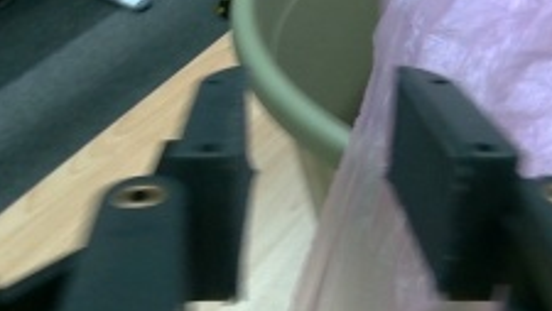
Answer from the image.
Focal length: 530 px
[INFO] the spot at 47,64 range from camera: 1659 millimeters
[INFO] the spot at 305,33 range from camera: 245 millimeters
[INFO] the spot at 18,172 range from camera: 1360 millimeters
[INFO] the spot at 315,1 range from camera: 248 millimeters
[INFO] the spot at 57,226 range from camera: 387 millimeters
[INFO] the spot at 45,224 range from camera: 391 millimeters
